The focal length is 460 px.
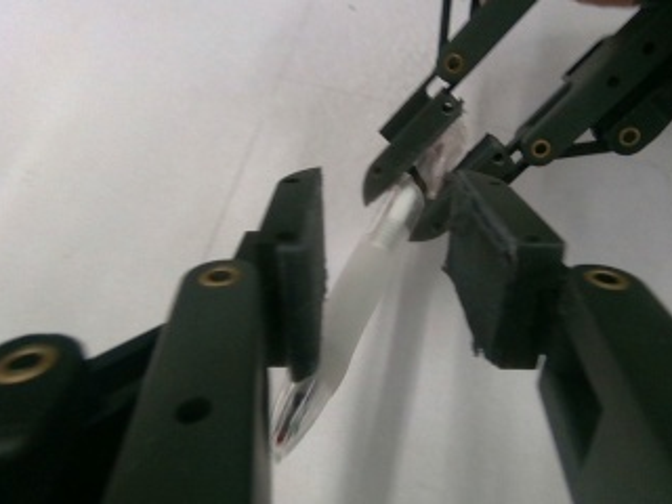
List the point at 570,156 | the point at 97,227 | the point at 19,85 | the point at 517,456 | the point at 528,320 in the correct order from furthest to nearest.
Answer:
1. the point at 19,85
2. the point at 97,227
3. the point at 517,456
4. the point at 570,156
5. the point at 528,320

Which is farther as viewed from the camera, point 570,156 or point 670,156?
point 670,156

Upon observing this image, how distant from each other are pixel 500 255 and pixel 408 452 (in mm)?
108

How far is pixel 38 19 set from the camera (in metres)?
0.24

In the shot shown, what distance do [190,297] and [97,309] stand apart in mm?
128

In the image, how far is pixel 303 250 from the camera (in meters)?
0.08

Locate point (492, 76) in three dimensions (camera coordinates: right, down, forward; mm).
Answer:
(80, -90, 229)

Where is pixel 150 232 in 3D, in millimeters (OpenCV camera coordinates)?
(-77, -8, 192)

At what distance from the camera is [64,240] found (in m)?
0.19

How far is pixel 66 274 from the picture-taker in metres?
0.18

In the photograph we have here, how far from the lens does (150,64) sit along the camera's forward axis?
22.9 cm

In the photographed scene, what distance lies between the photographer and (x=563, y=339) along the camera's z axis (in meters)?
0.07

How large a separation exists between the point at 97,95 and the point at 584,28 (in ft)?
0.84

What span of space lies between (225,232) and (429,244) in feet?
0.28

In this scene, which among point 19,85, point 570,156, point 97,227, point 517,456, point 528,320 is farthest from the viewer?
point 19,85

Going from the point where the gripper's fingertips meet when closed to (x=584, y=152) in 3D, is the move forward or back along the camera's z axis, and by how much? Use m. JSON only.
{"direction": "forward", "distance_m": 0.021}

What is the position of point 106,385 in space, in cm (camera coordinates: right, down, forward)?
(-3.2, 1.9, 6.5)

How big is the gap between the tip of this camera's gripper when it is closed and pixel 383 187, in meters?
0.04

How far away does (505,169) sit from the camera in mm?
139

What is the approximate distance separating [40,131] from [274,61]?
4.41 inches

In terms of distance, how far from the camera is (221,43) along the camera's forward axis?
0.23 metres

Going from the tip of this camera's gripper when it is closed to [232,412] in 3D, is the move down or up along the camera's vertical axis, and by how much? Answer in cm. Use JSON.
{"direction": "down", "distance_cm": 2.3}

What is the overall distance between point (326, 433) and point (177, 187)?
120 millimetres

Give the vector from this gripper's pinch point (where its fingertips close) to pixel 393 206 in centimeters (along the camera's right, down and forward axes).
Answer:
(0.8, -0.9, 2.9)

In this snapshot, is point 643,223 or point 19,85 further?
point 19,85

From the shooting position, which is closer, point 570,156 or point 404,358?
point 570,156

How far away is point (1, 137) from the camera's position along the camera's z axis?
21.0 centimetres
